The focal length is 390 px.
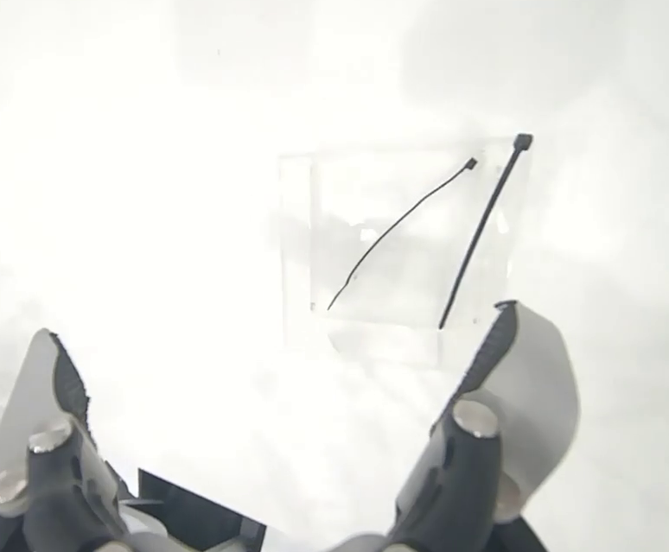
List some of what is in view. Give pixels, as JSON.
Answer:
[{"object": "clear sheet", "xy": [402, 292]}, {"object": "thicker zip tie", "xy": [481, 231]}, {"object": "thin zip tie", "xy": [402, 222]}]

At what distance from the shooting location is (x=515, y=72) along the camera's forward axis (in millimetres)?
174

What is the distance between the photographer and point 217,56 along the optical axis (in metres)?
0.198

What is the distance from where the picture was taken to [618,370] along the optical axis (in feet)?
0.633

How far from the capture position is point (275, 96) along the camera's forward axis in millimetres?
198

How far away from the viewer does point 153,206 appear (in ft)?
0.767

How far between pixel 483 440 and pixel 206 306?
205mm

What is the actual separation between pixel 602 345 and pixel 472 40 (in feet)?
0.481

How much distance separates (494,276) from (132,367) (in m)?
0.258

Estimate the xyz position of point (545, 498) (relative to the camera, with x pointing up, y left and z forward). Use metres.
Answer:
(-0.123, -0.114, 0.217)

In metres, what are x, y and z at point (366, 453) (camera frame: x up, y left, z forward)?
(-0.115, -0.019, 0.241)

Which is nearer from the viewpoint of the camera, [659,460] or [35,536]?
[35,536]

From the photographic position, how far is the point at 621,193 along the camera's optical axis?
0.176 metres

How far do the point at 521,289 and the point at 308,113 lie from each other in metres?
0.134

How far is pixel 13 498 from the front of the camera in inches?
2.56

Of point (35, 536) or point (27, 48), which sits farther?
point (27, 48)

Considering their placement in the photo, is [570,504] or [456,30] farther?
[570,504]

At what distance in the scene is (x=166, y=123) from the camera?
216mm
